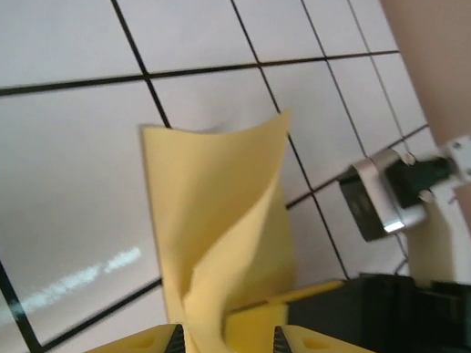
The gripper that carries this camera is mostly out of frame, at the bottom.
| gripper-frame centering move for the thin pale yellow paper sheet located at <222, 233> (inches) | left: 0.1, down: 1.1 |
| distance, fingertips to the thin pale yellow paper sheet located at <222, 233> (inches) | 4.2 |
